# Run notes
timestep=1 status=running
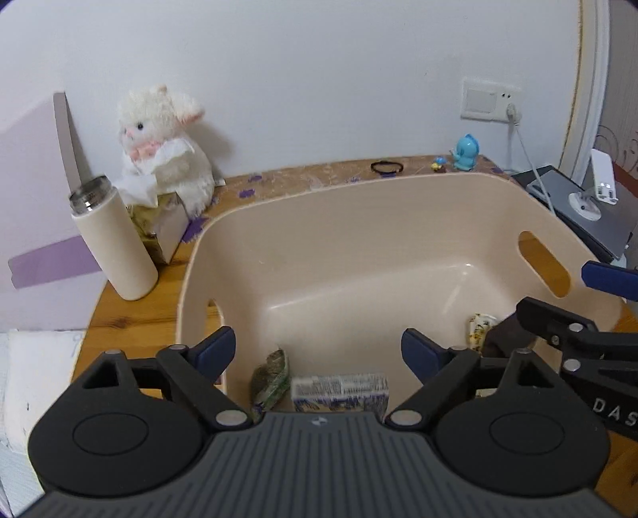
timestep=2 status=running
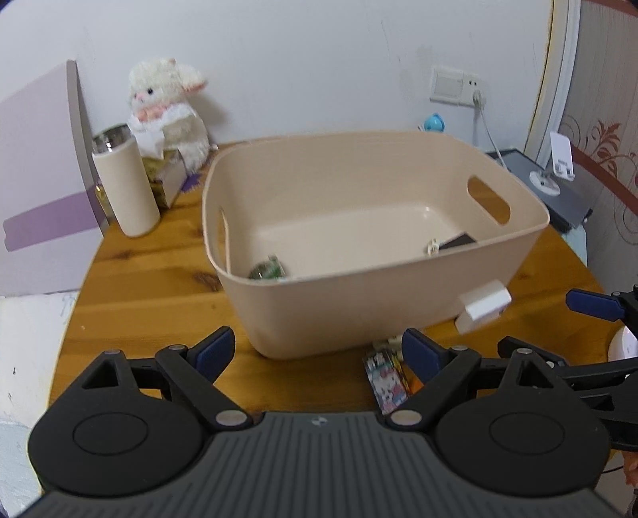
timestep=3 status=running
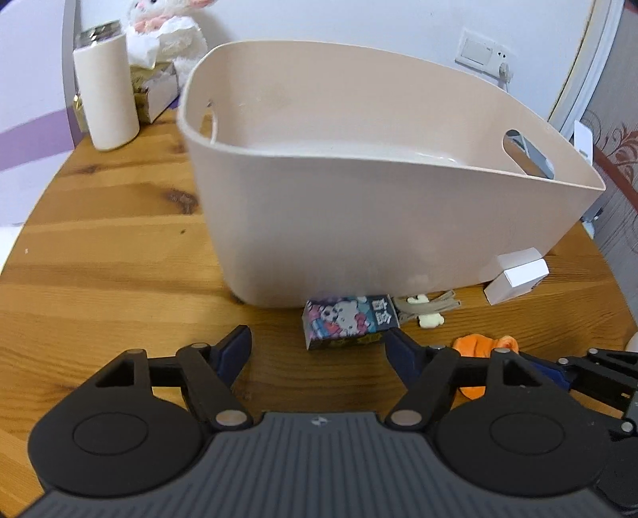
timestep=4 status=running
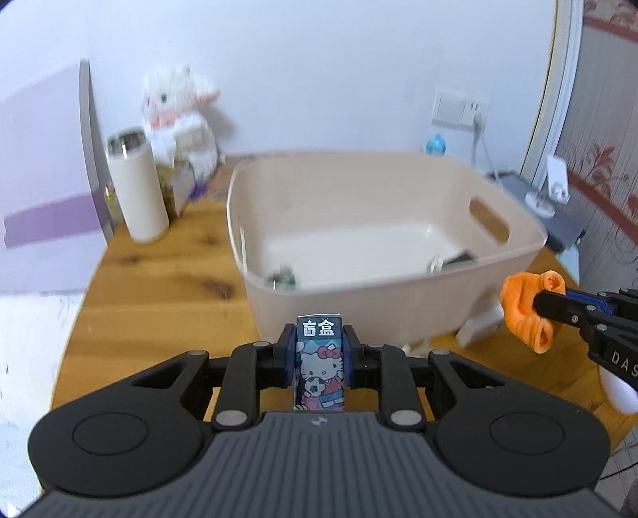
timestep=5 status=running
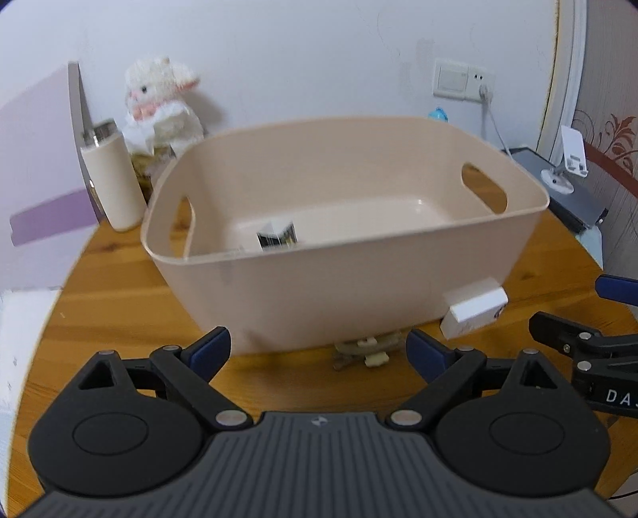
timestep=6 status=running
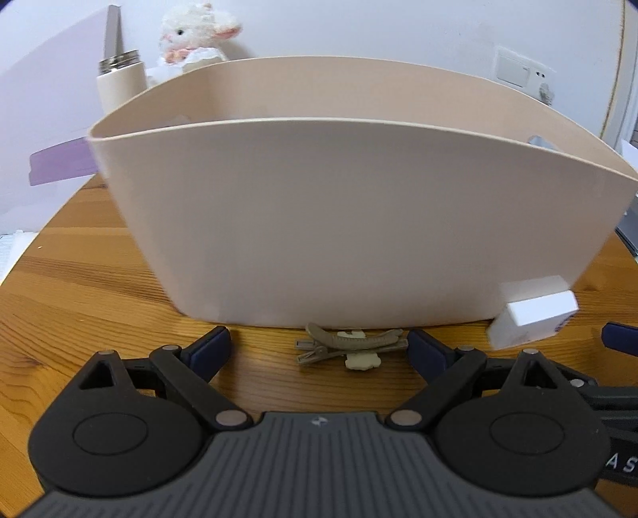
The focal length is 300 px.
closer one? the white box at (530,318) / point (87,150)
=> The white box at (530,318)
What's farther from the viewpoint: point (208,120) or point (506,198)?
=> Point (208,120)
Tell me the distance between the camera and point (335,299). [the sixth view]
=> 129mm
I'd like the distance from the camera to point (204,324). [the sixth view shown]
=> 162mm
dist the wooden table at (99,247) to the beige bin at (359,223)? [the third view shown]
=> 206mm
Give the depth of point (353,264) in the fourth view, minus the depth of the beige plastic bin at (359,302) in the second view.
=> 169mm
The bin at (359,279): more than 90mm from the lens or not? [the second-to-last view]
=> Yes
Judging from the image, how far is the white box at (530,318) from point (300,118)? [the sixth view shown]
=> 150mm
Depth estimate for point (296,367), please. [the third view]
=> 162mm
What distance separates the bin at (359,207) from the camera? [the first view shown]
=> 261mm
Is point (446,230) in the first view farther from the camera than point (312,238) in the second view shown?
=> No
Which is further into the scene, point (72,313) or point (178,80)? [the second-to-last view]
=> Point (178,80)
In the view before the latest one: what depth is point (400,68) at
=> 513mm
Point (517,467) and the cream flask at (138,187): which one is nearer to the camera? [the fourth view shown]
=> Point (517,467)
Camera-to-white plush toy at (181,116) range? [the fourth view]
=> 429mm
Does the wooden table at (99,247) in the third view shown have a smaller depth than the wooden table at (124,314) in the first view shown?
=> Yes
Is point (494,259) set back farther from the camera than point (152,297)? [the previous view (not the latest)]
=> No
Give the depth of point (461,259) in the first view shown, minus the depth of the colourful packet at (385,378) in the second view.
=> 109mm
